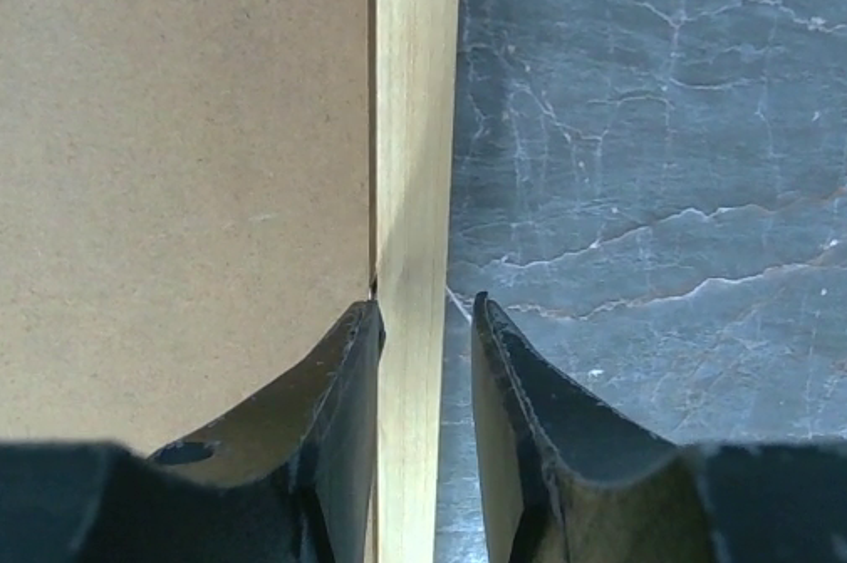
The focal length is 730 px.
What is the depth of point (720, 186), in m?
0.174
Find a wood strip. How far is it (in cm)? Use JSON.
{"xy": [418, 297], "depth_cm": 16.4}
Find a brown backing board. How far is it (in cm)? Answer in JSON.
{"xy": [47, 64], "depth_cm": 13.9}
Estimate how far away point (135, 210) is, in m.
0.154
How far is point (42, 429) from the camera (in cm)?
17.7
